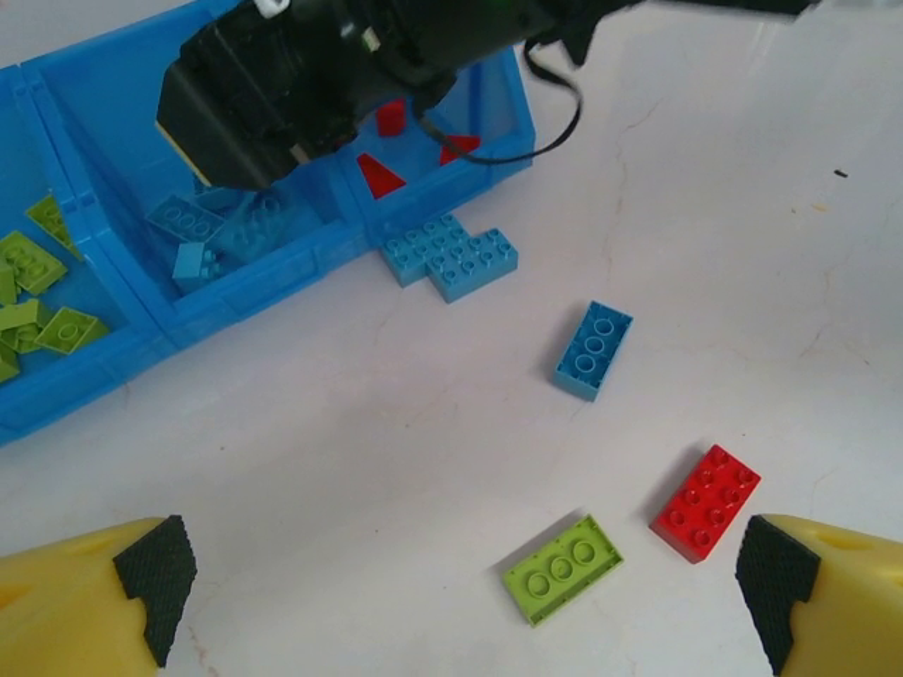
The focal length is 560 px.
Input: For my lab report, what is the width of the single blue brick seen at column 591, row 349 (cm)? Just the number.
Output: 3.1
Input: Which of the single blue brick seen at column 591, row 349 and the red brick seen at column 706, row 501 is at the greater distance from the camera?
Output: single blue brick
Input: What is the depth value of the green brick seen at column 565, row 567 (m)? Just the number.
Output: 0.316
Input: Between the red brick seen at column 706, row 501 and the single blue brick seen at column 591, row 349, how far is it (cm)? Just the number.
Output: 11.8
